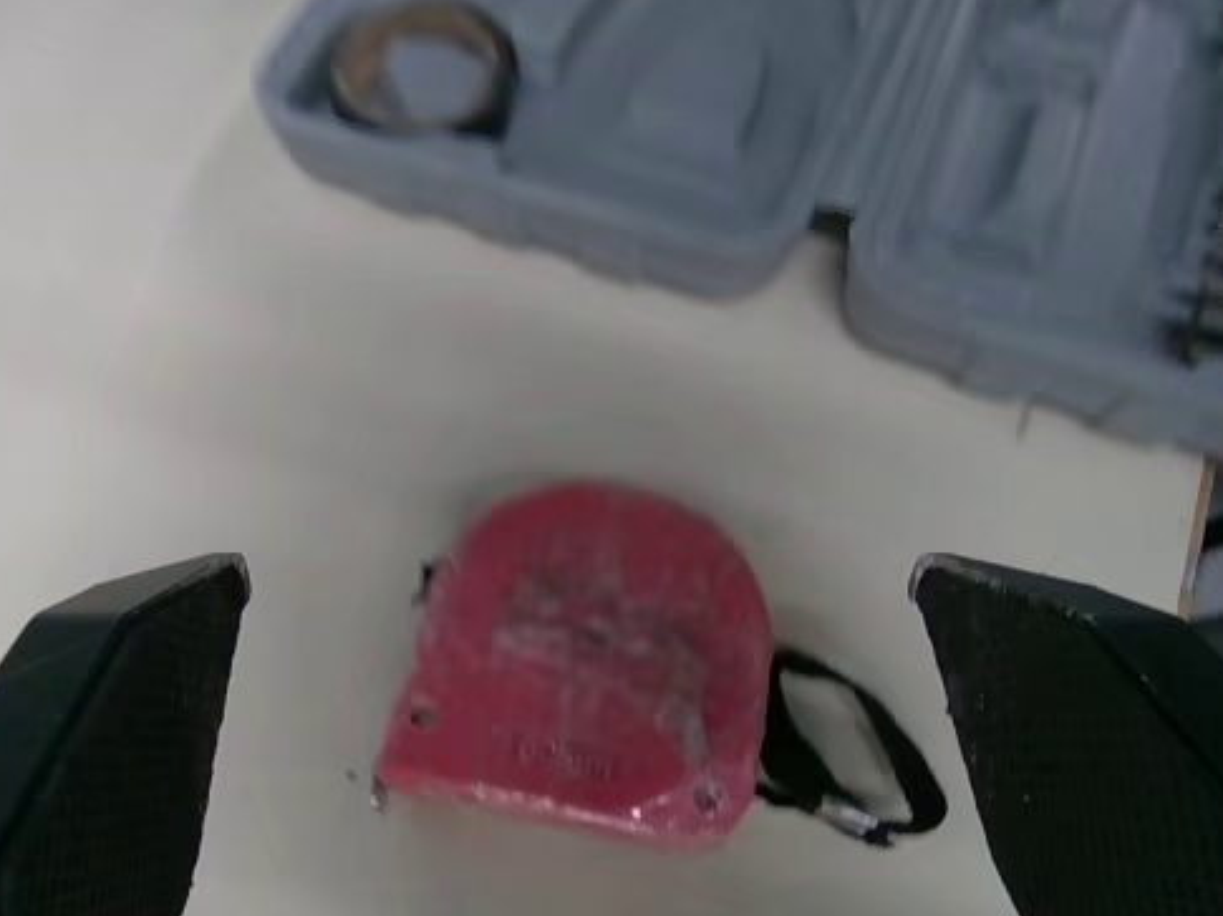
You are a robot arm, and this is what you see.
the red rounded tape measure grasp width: 55 millimeters.
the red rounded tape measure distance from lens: 153 millimeters.
